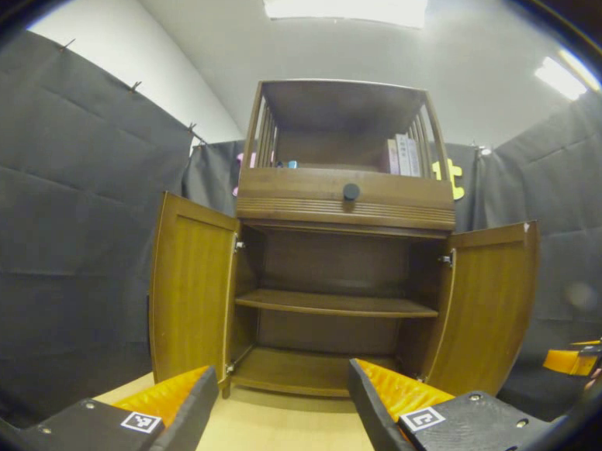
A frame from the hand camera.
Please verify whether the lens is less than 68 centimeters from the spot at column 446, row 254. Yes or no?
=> yes
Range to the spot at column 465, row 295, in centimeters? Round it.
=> approximately 39 centimeters
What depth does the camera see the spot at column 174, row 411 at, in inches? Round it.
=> approximately 3 inches
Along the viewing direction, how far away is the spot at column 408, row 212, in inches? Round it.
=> approximately 19 inches
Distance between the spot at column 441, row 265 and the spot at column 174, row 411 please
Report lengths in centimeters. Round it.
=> approximately 56 centimeters
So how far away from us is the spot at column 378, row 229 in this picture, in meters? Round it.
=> approximately 0.48 meters
